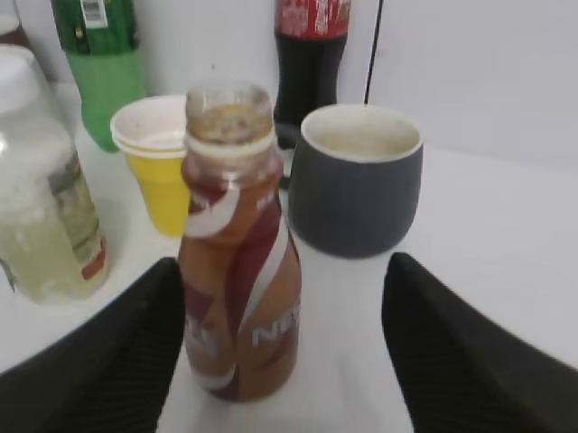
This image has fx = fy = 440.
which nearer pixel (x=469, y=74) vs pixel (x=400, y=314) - Pixel (x=400, y=314).
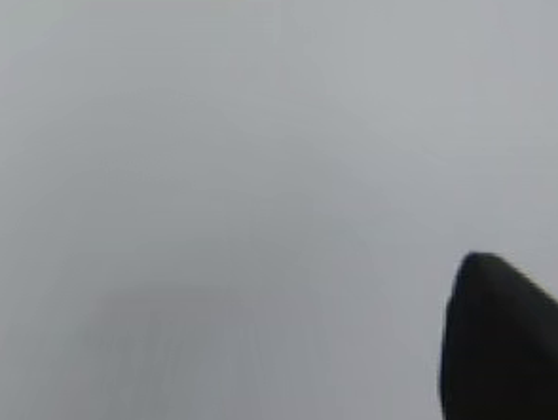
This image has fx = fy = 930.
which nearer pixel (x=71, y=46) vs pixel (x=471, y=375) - Pixel (x=471, y=375).
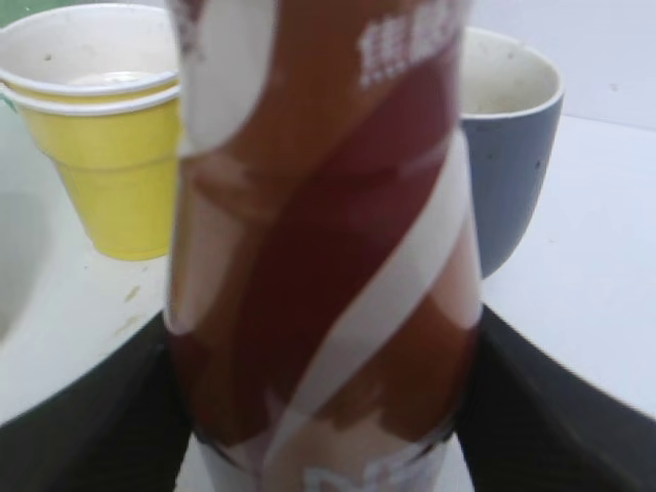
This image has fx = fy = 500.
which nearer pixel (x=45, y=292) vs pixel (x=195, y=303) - Pixel (x=195, y=303).
